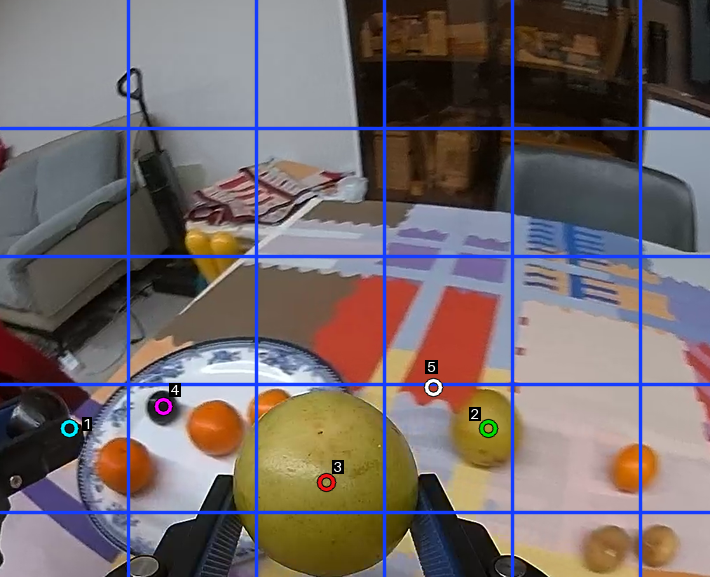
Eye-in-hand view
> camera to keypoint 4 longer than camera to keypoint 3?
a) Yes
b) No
a) Yes
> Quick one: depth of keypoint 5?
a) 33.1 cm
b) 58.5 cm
a) 33.1 cm
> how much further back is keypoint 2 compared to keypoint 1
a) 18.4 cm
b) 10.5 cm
b) 10.5 cm
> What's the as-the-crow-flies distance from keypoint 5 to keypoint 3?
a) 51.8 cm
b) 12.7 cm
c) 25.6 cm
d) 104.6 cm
c) 25.6 cm
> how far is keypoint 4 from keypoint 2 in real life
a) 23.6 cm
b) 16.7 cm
a) 23.6 cm
